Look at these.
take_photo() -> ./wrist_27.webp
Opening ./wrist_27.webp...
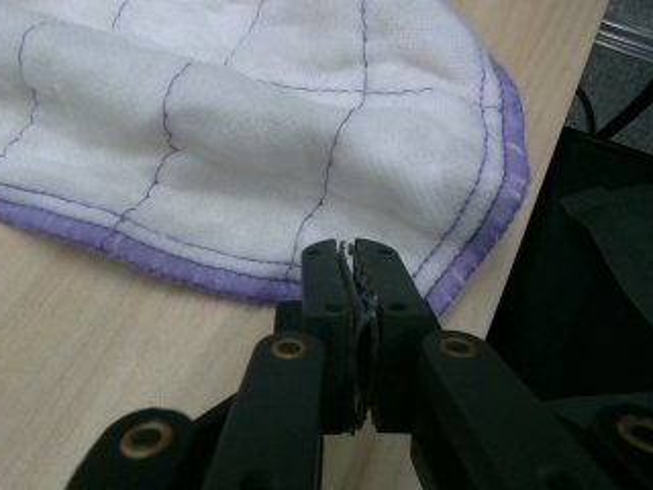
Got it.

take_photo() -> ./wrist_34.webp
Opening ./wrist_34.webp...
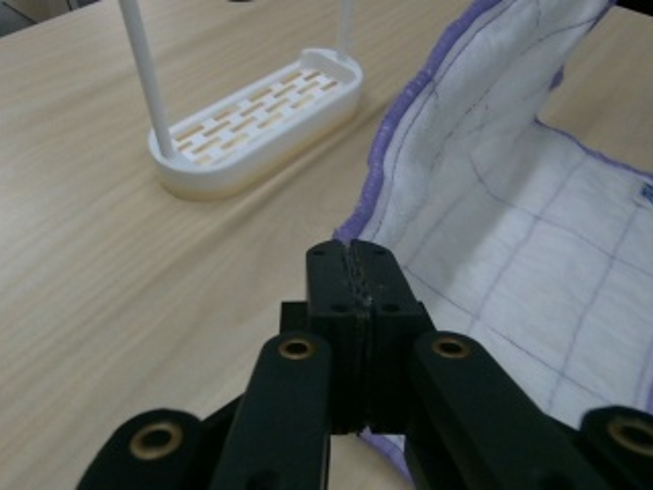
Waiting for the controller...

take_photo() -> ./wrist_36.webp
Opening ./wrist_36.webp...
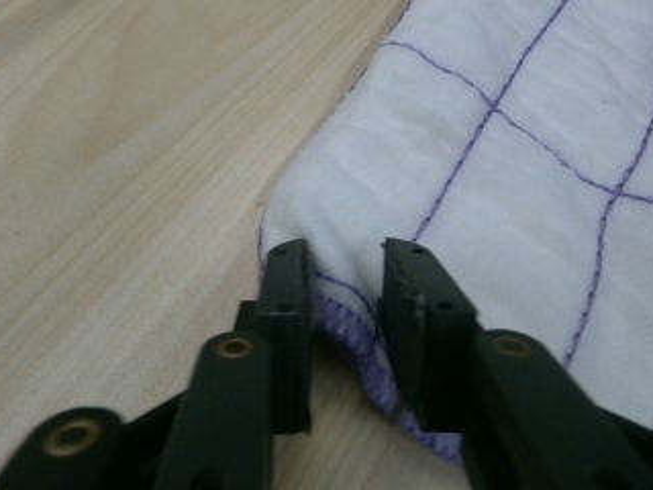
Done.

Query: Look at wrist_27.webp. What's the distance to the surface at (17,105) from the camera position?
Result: 13.0 centimeters
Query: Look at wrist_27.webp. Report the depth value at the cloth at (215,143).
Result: 12.1 centimeters
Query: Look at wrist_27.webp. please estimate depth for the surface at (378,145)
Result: 11.9 centimeters
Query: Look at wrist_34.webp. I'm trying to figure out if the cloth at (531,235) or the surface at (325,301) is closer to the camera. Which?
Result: the surface at (325,301)
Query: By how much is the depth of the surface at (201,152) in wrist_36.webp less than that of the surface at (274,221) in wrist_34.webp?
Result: 13.7 centimeters
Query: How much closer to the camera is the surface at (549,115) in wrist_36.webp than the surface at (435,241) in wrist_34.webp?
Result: 11.2 centimeters
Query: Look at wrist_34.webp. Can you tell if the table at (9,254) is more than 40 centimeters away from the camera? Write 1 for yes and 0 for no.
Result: 0
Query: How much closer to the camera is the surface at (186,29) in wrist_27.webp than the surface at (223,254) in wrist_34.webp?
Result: 9.9 centimeters
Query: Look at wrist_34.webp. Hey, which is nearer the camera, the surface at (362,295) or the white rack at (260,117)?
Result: the surface at (362,295)
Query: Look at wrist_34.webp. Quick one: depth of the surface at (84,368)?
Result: 19.7 centimeters
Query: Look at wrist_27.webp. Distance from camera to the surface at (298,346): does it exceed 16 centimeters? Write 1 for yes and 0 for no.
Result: 0
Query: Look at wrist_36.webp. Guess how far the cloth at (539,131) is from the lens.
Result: 14.3 centimeters
